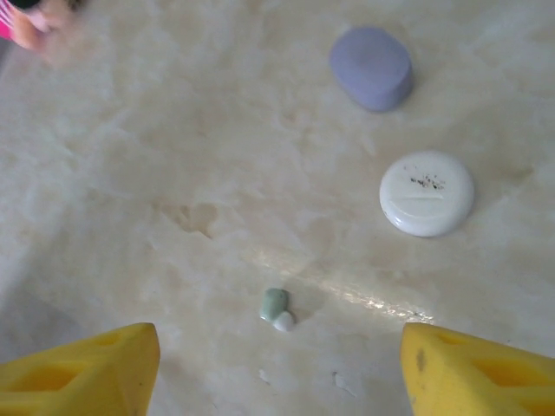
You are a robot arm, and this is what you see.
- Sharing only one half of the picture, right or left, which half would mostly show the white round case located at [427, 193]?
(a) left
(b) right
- b
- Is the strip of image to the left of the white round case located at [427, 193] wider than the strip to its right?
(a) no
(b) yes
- b
